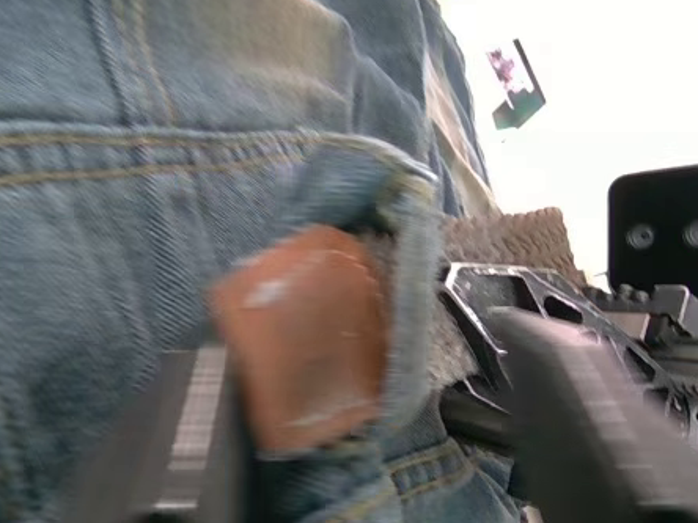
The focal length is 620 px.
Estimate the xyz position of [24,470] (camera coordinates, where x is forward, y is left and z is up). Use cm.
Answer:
(7.7, 4.2, -2.7)

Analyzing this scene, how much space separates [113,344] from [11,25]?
51mm

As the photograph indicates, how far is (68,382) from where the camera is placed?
0.085 meters

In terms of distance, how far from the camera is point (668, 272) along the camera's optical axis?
0.196 meters

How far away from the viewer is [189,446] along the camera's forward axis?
2.50 inches

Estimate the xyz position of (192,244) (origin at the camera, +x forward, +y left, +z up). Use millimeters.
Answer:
(116, 30, 3)

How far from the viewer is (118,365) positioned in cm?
9.4

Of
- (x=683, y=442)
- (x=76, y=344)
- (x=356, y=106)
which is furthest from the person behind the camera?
(x=356, y=106)

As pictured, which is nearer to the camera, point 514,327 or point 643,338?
point 514,327

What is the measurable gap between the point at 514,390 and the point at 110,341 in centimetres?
6.2

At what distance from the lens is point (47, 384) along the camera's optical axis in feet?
0.270

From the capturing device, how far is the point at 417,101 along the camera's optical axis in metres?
0.275

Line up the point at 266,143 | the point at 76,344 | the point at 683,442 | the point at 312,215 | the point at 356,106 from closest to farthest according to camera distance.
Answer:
the point at 683,442, the point at 76,344, the point at 312,215, the point at 266,143, the point at 356,106

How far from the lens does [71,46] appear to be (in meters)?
0.103

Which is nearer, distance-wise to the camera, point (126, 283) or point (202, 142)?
point (126, 283)

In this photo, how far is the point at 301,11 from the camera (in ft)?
0.673

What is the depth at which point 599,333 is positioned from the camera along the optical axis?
0.464 ft

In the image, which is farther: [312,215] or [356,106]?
[356,106]

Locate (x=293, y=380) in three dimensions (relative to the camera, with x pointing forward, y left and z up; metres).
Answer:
(0.085, 0.008, -0.017)

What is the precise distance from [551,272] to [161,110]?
94 mm

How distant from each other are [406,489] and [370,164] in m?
0.063

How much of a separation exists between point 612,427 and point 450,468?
0.073 meters

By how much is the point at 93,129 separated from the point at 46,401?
4.6cm
